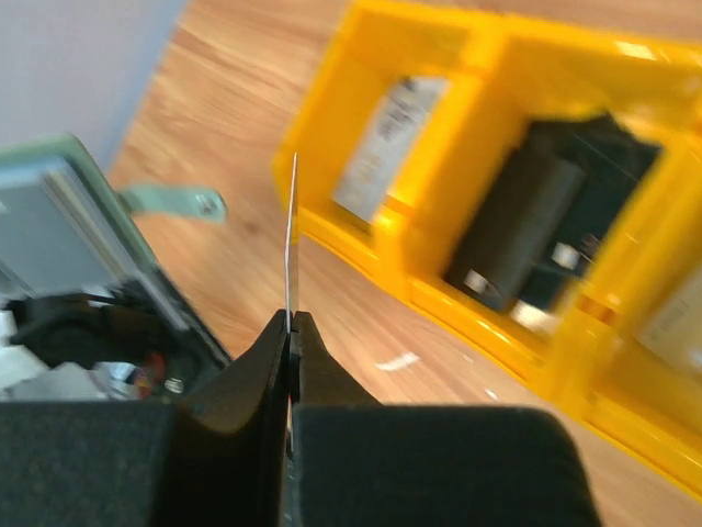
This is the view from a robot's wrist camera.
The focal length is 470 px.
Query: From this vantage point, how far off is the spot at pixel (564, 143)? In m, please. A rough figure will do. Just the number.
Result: 0.30
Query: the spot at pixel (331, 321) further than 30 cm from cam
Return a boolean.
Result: True
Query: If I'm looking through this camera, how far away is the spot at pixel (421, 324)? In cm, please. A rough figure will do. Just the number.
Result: 35
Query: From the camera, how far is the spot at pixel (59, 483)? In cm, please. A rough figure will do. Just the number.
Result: 3
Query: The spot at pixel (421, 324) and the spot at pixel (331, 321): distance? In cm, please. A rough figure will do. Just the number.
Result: 8
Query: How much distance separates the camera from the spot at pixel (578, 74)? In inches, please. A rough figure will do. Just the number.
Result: 11
